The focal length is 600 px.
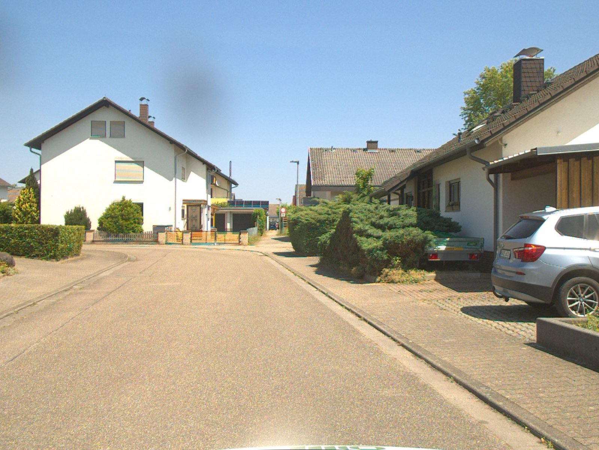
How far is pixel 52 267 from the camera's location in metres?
19.5

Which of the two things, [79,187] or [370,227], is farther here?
[79,187]

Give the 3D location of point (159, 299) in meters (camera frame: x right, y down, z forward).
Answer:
(-2.80, 1.42, 12.12)

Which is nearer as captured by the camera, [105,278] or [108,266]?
[105,278]

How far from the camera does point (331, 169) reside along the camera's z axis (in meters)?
45.9

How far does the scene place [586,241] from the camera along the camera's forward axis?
29.6 feet

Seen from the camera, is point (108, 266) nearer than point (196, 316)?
No

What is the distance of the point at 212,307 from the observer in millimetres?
11083

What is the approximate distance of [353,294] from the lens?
42.6 ft

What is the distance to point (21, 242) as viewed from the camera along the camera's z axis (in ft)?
69.2

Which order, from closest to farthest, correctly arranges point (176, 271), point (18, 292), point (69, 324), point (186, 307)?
point (69, 324), point (186, 307), point (18, 292), point (176, 271)

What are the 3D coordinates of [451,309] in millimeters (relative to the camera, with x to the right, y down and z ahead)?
(2618, 1392, 10395)

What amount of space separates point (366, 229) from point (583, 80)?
650 centimetres

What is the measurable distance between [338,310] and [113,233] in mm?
31004

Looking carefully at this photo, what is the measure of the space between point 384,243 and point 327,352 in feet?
26.3

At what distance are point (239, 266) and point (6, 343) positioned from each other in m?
12.9

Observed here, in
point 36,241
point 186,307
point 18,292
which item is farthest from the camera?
point 36,241

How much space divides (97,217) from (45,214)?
3570 mm

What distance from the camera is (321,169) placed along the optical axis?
46034 millimetres

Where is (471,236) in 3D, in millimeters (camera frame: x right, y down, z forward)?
(4484, 298, 15740)

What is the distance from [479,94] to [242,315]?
6560 cm

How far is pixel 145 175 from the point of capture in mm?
42233

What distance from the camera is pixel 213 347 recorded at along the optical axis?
751 centimetres
